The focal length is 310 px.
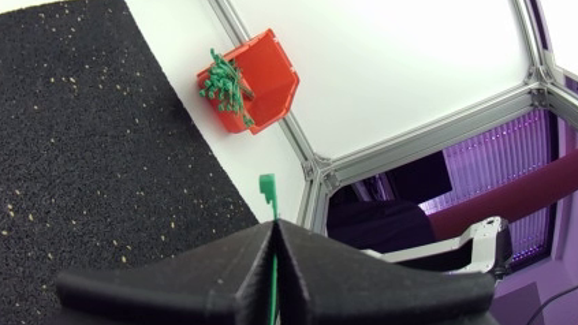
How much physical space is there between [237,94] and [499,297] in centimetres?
339.9

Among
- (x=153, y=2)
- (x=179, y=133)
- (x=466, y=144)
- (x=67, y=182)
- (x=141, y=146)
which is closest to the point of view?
(x=67, y=182)

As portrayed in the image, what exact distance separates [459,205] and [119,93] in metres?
2.55

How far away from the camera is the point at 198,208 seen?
0.42 metres

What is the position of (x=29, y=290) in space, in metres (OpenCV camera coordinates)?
(-0.213, 0.112, 0.174)

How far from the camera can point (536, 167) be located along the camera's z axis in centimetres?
243.3

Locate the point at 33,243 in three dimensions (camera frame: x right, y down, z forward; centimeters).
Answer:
(-21.8, 7.5, 19.4)

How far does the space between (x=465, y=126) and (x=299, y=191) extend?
49.7cm

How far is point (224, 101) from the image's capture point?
1.410 feet

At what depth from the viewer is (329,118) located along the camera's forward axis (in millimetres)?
853

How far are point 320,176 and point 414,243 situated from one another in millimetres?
561

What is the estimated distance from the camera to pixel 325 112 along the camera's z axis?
0.85m

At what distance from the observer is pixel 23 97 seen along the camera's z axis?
21.7cm

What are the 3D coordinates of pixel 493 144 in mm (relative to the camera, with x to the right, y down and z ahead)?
(1928, -144, 2453)

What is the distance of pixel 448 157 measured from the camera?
8.629 feet

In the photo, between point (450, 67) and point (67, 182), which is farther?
point (450, 67)

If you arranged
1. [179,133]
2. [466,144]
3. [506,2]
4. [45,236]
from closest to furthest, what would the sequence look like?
[45,236], [179,133], [506,2], [466,144]

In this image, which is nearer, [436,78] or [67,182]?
[67,182]

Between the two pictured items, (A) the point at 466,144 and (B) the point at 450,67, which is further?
(A) the point at 466,144

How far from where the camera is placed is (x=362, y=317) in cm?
3.9

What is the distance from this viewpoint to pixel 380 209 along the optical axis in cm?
115.2

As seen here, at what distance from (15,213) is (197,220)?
0.823ft

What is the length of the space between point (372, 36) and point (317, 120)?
11.03 inches
